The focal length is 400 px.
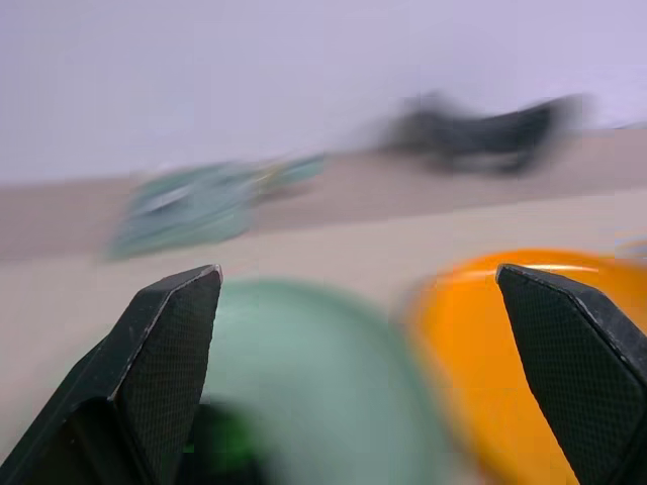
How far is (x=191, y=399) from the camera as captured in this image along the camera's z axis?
0.259ft

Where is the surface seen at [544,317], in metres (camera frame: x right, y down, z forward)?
(0.045, 0.015, 0.080)

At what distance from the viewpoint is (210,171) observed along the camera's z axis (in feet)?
1.469

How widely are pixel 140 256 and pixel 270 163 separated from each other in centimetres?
22.6

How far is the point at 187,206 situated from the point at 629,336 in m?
0.377

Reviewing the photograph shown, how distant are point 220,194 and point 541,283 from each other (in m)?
0.359

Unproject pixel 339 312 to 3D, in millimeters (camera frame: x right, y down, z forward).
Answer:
(10, 43, 252)

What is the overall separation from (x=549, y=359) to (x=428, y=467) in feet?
0.378

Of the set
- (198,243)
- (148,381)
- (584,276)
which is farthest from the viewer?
(198,243)

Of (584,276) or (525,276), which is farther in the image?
(584,276)

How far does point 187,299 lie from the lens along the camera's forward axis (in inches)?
3.15

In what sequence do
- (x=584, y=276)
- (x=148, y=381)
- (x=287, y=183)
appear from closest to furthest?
(x=148, y=381) < (x=584, y=276) < (x=287, y=183)

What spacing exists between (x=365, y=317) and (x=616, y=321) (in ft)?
0.600

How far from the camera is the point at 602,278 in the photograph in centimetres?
27.2

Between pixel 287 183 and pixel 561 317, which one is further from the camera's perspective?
pixel 287 183

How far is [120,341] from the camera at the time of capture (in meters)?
0.063

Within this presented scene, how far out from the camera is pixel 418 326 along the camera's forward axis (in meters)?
0.233

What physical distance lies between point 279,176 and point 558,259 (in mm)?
274

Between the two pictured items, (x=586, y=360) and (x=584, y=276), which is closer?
(x=586, y=360)

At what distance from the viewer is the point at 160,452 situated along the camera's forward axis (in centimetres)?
6.6

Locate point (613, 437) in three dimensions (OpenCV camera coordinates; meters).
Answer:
(0.045, 0.030, 0.062)

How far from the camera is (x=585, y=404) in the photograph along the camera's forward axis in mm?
68

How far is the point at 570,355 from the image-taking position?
72 mm
